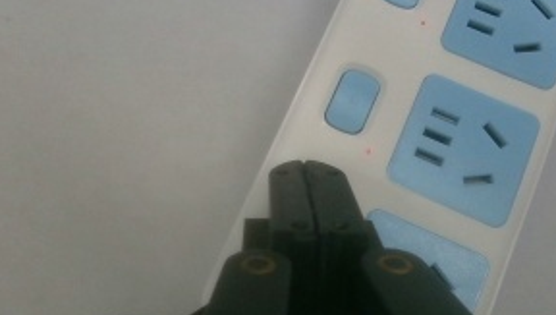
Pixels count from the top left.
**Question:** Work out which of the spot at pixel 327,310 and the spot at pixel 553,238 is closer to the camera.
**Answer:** The spot at pixel 327,310.

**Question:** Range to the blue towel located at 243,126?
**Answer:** Not found.

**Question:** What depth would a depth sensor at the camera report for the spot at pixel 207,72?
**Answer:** 15.0 cm.

